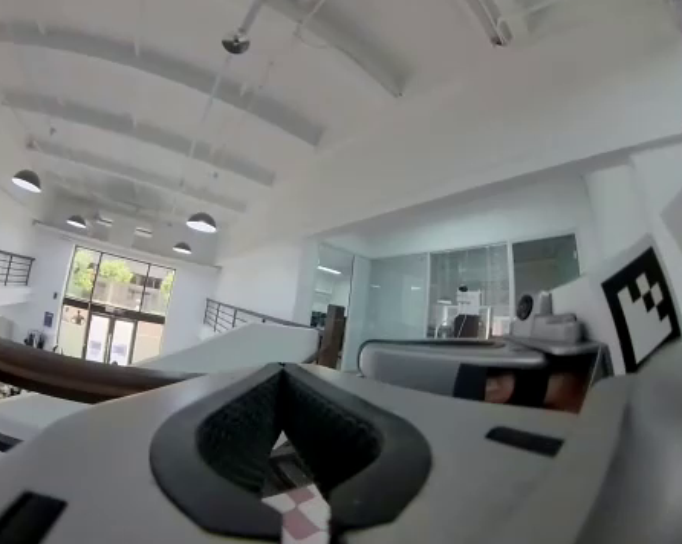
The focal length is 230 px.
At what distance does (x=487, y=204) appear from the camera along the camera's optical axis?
270.3 centimetres

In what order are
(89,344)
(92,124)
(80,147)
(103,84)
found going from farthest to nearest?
(89,344), (80,147), (92,124), (103,84)

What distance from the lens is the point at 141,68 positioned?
54.34 inches

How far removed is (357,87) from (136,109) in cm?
318.1

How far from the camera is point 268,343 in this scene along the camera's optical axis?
207.6 cm

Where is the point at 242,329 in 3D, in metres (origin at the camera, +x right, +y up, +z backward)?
(-0.866, -0.536, -1.918)

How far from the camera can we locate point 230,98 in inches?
86.63

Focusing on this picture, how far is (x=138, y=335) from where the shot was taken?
4375mm

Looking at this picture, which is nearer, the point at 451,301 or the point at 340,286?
the point at 451,301

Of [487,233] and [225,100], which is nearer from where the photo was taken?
[225,100]

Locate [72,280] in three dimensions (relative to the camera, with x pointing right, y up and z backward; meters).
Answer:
(-6.527, -0.383, -3.294)

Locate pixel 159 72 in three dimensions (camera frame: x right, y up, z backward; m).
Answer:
(-1.949, 2.344, -1.538)

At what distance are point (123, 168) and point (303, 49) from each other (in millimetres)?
4159

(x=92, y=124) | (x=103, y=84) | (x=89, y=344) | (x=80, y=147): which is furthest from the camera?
(x=89, y=344)

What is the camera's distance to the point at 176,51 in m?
1.47

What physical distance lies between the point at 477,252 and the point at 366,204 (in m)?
2.08

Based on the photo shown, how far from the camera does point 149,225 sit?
14.653 feet

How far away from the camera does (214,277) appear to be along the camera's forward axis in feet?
18.62

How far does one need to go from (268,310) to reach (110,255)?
15.072ft

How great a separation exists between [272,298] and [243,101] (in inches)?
122.07

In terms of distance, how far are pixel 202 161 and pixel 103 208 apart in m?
3.44

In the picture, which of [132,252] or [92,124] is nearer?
[92,124]

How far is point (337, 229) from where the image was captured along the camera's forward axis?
2.85 metres
